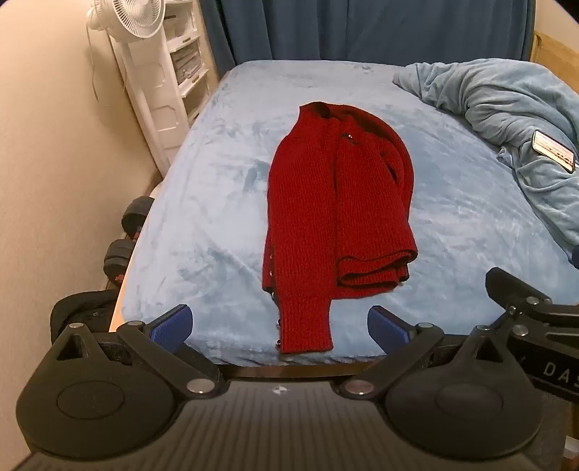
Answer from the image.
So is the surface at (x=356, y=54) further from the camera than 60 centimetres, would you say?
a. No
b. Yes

b. Yes

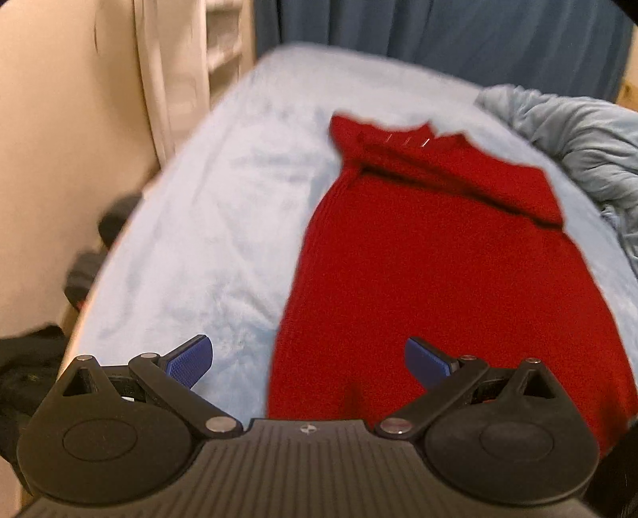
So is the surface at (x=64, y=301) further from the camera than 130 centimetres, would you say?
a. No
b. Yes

a. No

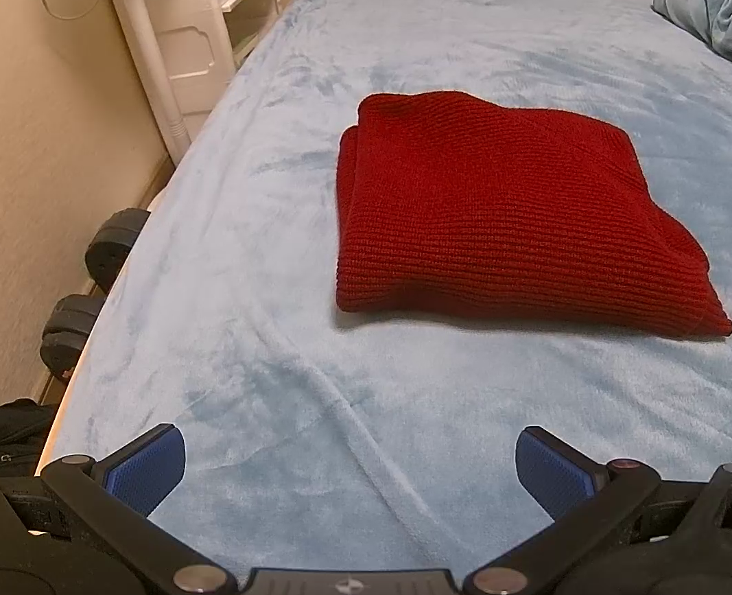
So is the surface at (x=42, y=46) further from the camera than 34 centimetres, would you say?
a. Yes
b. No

a. Yes

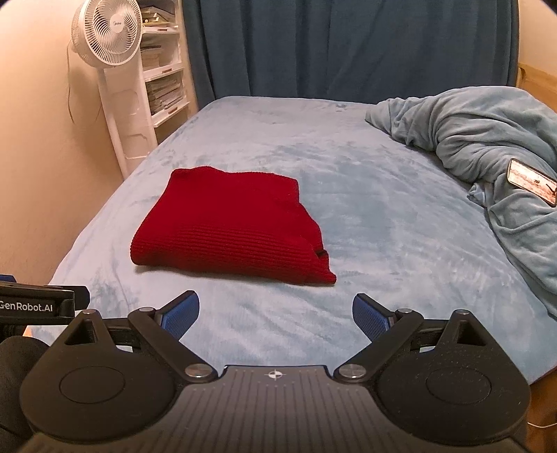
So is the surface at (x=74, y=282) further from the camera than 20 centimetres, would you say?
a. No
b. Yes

b. Yes

